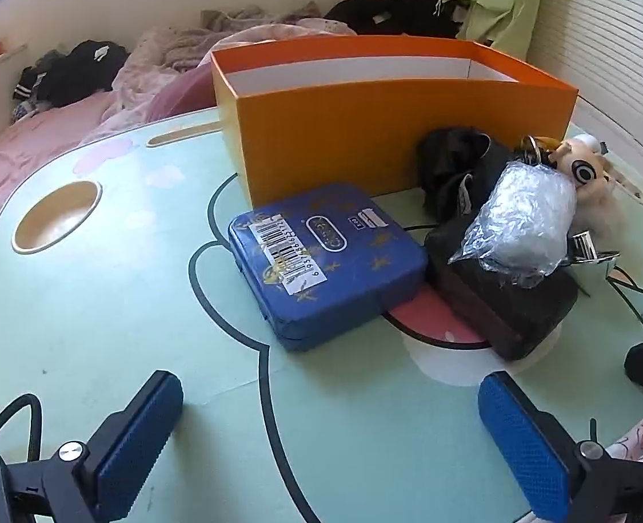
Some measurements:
[INFO] the open orange box seen at column 387, row 121 depth value: 16.6cm
[INFO] depth to the blue case seen at column 327, row 261: 13.3cm
[INFO] depth to the doll keychain seen at column 587, row 169: 12.8cm
[INFO] distance from the surface at column 308, row 265 to the mint lap table seen at column 102, row 292: 10.4cm
[INFO] camera depth of the surface at column 342, row 475: 10.0cm
[INFO] direct distance the blue case seen at column 327, row 261–the open orange box seen at column 387, row 121: 8.4cm
[INFO] the mint lap table seen at column 102, row 292 distance to camera: 14.9cm
[INFO] measured depth of the black pouch seen at column 502, row 298: 12.1cm
